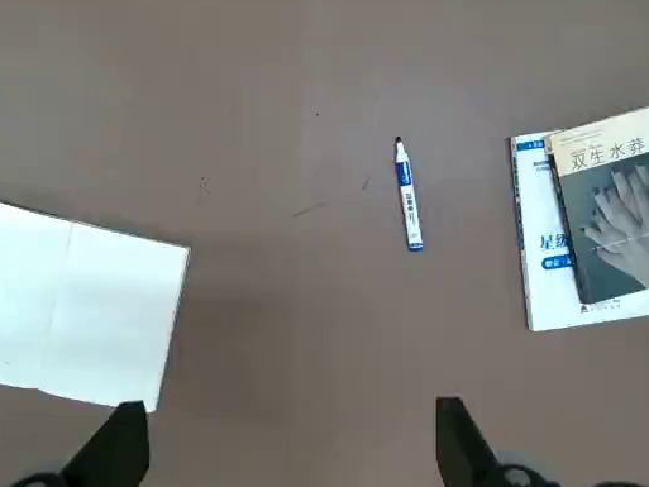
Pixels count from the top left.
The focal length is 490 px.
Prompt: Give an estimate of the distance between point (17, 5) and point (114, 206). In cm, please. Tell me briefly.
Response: The distance is about 25.3 centimetres.

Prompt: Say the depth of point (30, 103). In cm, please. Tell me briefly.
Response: Roughly 56.2 centimetres.

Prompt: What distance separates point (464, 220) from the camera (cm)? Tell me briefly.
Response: 59.3 centimetres from the camera.

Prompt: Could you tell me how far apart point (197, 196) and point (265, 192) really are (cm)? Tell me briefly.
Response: 8.0 centimetres

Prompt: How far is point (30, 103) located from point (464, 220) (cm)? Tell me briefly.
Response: Around 53.2 centimetres.

